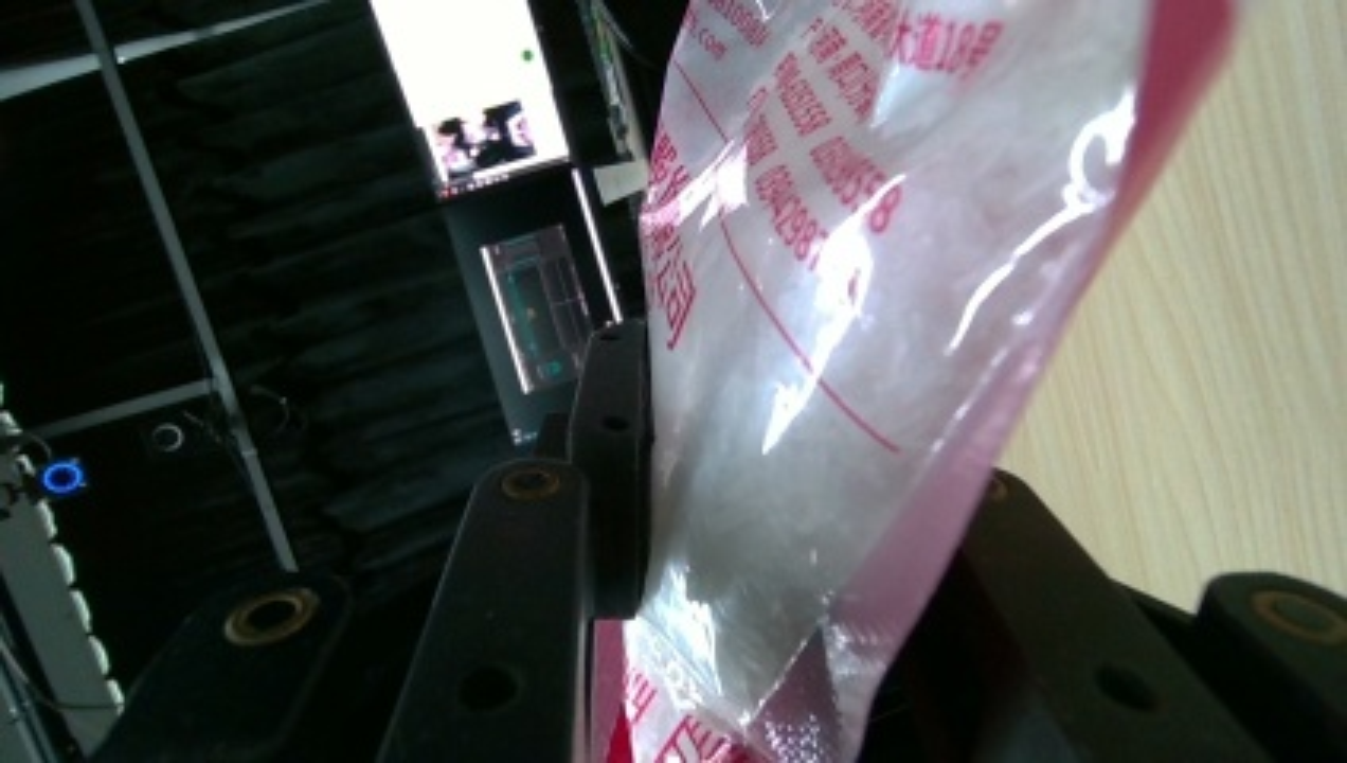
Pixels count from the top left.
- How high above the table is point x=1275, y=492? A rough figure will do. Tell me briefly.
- Measured up from the table, point x=1275, y=492 is at 0 centimeters.
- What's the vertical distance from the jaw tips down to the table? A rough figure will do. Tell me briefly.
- The tool tip's height over the table is 20 centimeters.
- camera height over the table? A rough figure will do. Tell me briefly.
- The camera is 21 centimeters above the table.
